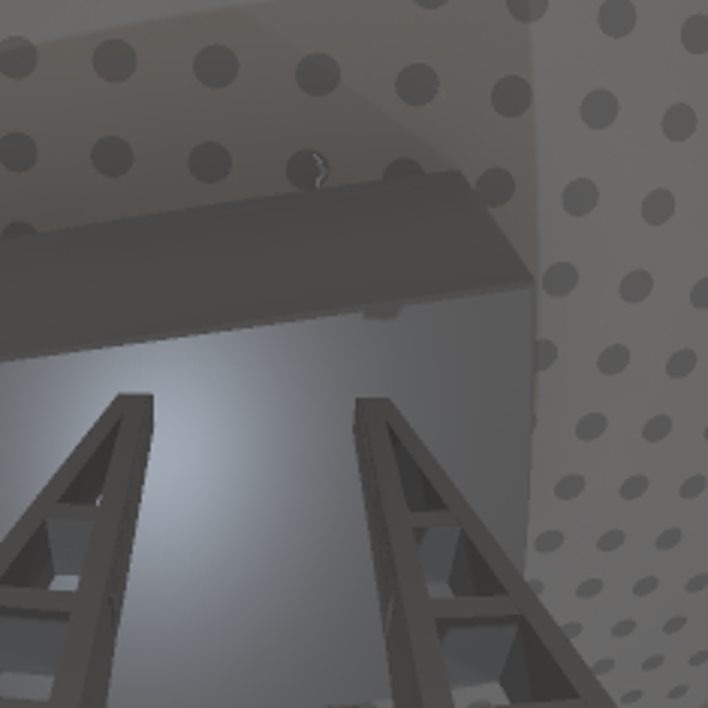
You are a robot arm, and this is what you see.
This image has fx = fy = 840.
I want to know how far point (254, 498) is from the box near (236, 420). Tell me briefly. The actual distance between point (254, 498) and the box near (236, 420) is close to 1.7 centimetres.
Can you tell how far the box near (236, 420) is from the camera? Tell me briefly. From the viewpoint of this photo, the box near (236, 420) is 13.5 centimetres away.
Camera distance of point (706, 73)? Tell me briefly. From the lens, point (706, 73) is about 16.8 centimetres away.
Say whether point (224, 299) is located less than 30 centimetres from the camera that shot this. yes
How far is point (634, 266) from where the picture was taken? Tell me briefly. Along the camera's viewing axis, point (634, 266) is 19.1 centimetres out.
